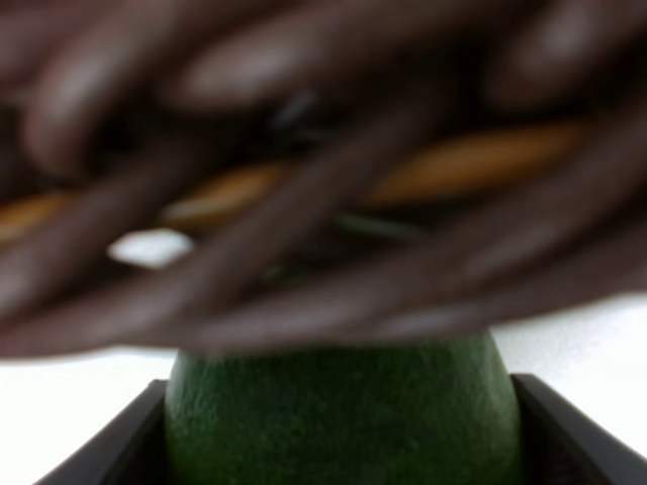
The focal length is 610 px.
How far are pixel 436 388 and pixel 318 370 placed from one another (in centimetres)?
1.7

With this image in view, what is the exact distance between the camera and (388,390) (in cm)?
8.7

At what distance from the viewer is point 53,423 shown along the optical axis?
157 millimetres

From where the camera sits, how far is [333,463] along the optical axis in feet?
0.269

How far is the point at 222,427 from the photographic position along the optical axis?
8.6cm

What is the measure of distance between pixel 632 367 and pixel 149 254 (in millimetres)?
112

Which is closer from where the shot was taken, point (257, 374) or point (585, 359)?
point (257, 374)

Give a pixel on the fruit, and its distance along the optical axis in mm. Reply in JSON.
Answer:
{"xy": [344, 409], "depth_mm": 85}

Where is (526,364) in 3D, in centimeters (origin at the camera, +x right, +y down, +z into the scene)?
(4.5, 2.7, 14.0)

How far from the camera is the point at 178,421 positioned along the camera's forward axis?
9.2 centimetres

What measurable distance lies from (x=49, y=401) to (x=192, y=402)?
8.3 cm

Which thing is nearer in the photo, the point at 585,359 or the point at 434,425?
the point at 434,425

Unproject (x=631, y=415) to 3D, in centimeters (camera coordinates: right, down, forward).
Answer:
(6.9, 3.9, 14.2)

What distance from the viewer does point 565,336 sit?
136 millimetres

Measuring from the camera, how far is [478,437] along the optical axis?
0.287ft

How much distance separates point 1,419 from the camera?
15.8cm
